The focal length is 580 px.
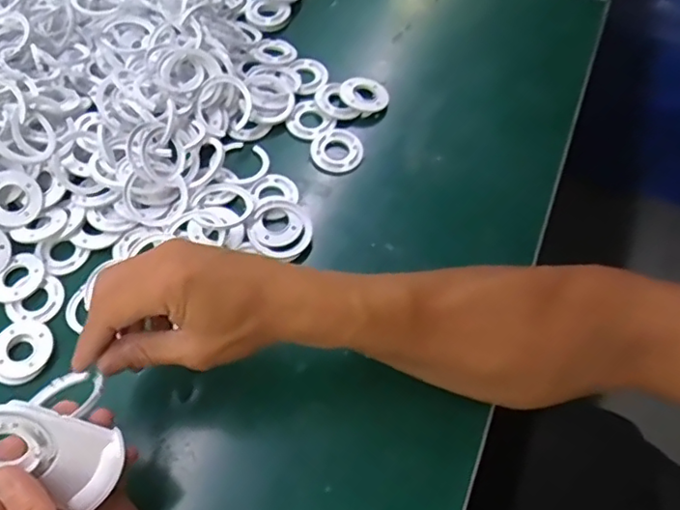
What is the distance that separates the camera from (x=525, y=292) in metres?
0.356

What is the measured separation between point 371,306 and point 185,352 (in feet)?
0.359

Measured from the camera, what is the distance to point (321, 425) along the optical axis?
0.389 meters

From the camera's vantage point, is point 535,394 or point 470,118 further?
point 470,118

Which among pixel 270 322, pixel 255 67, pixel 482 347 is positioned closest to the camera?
pixel 270 322

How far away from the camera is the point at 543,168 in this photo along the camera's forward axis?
50.2cm

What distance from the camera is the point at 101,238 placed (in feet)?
1.444

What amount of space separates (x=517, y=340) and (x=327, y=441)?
0.448ft

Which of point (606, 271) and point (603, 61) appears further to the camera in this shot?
point (603, 61)

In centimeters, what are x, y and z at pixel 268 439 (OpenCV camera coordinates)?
(-4.9, 12.4, 38.2)

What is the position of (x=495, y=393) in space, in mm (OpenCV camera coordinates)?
(97, 88, 381)

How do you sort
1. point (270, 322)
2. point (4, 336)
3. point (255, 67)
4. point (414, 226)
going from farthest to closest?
1. point (255, 67)
2. point (414, 226)
3. point (4, 336)
4. point (270, 322)

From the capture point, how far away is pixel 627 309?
0.355m

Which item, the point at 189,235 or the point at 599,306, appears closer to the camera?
the point at 599,306

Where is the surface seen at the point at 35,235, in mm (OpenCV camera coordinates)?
(-239, -16, 425)

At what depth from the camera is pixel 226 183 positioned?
18.49 inches

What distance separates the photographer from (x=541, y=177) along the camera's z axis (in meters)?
0.495

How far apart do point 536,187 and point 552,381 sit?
0.566 ft

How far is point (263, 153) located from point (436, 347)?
0.239 m

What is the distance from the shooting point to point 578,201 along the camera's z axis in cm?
178.9

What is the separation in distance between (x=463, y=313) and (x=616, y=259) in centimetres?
182.3

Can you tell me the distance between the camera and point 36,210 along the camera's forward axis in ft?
1.415

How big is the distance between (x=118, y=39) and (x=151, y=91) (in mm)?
74
